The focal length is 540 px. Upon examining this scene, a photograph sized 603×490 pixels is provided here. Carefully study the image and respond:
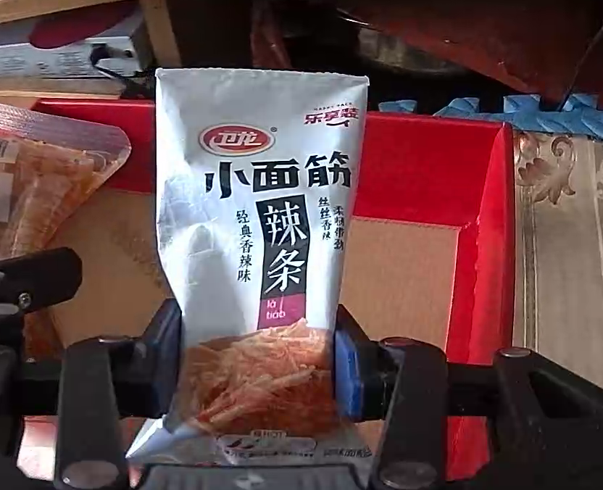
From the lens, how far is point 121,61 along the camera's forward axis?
1.188 ft

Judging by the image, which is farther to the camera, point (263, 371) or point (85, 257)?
point (85, 257)

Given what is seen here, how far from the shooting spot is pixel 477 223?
11.15 inches

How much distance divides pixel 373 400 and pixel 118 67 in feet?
1.125

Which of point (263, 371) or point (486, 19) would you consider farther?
point (486, 19)

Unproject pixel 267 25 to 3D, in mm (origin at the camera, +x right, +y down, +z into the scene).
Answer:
(-23, -156, 361)

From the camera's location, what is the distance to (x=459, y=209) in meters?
0.282

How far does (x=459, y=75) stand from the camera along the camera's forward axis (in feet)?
1.261

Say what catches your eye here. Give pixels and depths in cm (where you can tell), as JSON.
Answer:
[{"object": "red box", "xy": [489, 206]}, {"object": "silver spicy-strip packet", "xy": [255, 206], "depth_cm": 14.1}]

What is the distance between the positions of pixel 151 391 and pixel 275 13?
0.332 m

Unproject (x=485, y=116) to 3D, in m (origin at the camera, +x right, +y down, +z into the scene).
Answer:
(0.127, -0.085, 0.348)

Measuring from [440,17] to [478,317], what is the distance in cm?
22.4

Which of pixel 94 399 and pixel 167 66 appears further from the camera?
pixel 167 66

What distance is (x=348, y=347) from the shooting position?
11.1cm

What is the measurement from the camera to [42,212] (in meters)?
0.172

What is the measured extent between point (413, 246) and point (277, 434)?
183mm

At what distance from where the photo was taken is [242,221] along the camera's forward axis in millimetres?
140

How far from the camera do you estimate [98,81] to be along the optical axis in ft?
1.127
